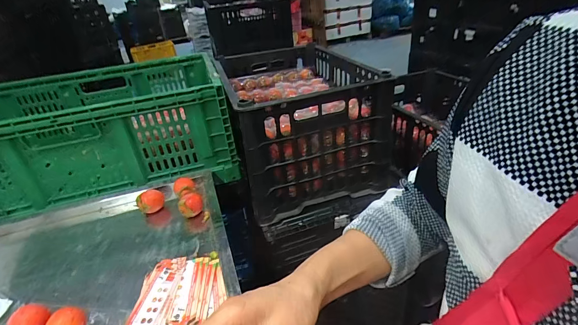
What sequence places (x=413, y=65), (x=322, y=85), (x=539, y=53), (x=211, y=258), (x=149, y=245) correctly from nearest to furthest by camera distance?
(x=539, y=53) → (x=211, y=258) → (x=149, y=245) → (x=322, y=85) → (x=413, y=65)

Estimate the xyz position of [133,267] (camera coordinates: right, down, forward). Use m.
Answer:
(-0.240, 0.162, 0.488)

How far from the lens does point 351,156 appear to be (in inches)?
29.05

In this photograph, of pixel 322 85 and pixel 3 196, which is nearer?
pixel 3 196

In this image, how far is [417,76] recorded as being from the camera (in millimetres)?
1113

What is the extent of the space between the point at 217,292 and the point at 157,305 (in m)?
0.077

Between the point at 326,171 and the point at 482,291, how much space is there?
0.527 m

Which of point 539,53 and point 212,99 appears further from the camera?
point 212,99

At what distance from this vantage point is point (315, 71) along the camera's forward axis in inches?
41.38

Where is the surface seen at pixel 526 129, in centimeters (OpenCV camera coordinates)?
(13.8, -1.9, 18.4)

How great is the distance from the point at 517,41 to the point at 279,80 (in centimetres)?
83.7

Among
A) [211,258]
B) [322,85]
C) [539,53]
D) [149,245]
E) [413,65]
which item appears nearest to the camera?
[539,53]

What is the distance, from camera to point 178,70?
0.920 metres

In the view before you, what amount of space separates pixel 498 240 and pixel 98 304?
47.2 cm

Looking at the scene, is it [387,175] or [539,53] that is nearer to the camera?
[539,53]

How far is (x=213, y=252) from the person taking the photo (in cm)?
48.6

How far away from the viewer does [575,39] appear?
0.174 meters

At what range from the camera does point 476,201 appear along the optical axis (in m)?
0.213

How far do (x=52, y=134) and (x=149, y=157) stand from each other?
0.541 ft

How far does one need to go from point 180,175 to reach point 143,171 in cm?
7.3

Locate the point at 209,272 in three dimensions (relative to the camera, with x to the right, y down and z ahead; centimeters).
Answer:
(-11.0, 15.4, 44.3)

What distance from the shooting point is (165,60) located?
899mm

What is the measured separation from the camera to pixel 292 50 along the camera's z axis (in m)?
1.036
